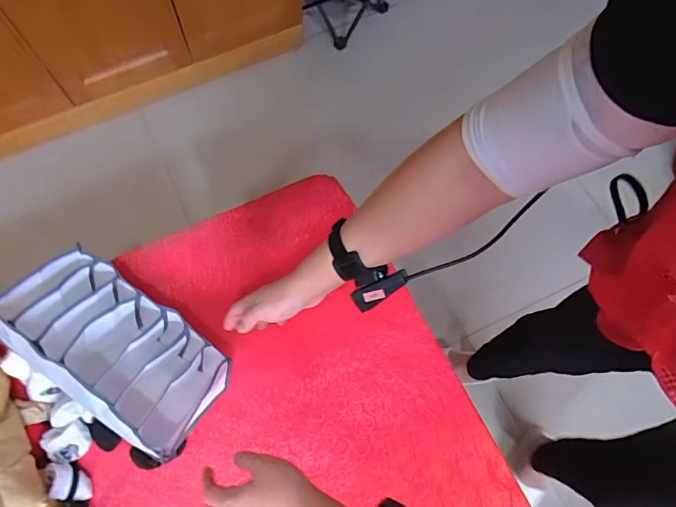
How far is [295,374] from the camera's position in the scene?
797 mm

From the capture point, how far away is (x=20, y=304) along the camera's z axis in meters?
0.68

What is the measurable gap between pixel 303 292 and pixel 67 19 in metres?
1.33

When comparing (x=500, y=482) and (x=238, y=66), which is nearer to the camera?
(x=500, y=482)

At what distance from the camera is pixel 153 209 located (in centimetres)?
169.9

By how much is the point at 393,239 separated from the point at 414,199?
5.0 cm

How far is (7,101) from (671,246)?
1.68m

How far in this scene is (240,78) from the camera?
1.69 metres

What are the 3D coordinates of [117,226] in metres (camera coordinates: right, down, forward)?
(-0.844, -0.098, 1.667)

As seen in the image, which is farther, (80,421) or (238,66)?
(238,66)

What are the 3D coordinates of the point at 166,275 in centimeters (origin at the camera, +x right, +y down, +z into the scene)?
(-33.3, 4.5, 84.0)

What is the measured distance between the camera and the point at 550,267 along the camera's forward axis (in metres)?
1.27

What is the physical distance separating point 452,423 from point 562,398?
663 mm

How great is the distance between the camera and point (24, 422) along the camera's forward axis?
2.255 ft

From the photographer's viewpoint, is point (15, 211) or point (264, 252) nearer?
point (264, 252)

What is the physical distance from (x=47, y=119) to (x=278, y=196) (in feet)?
3.41

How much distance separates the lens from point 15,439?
66.2cm

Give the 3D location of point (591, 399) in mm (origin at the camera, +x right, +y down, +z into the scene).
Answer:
(698, 410, 1237)

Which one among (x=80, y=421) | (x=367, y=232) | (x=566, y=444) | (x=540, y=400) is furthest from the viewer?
(x=540, y=400)

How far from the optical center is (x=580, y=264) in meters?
1.26

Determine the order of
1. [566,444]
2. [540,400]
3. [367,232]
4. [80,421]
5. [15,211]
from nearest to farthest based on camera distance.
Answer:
[367,232] < [80,421] < [566,444] < [540,400] < [15,211]

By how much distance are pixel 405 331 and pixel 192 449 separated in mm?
437

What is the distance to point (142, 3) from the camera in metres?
1.42
